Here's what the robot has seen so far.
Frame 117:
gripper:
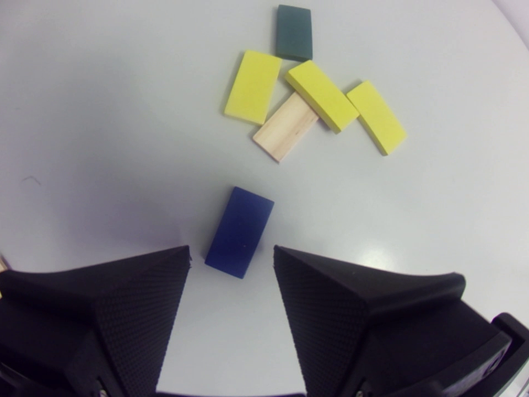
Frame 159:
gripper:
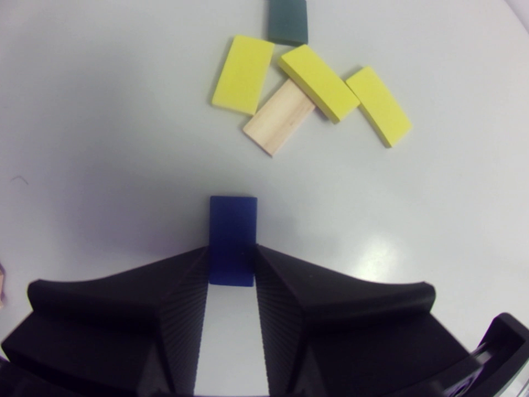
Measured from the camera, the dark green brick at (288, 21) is eleven centimetres away.
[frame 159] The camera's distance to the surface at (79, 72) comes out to eleven centimetres.
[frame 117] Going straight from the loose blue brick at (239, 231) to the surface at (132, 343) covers seven centimetres.
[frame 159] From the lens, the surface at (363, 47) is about twelve centimetres away.
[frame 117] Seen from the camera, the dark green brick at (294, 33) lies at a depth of twelve centimetres.
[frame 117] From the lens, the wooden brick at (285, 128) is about twelve centimetres away.
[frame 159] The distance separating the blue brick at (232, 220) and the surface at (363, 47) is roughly twelve centimetres.
